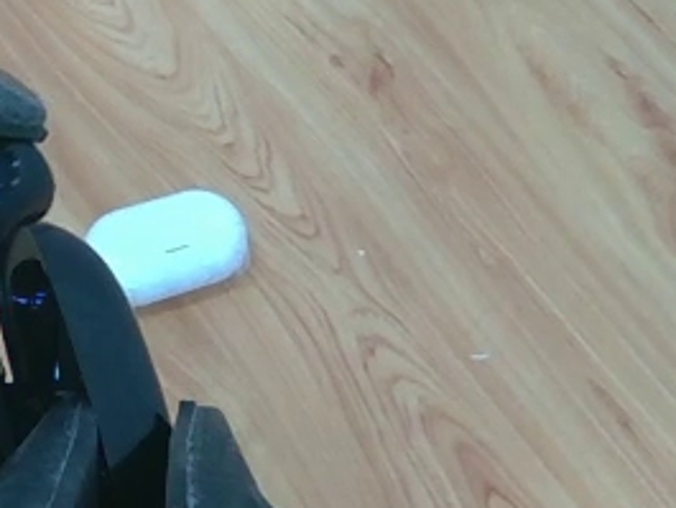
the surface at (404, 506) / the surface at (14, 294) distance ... 29.1 centimeters
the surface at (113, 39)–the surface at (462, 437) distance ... 23.5 centimeters
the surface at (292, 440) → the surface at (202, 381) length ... 4.1 centimeters
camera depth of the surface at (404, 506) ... 41.8 centimeters
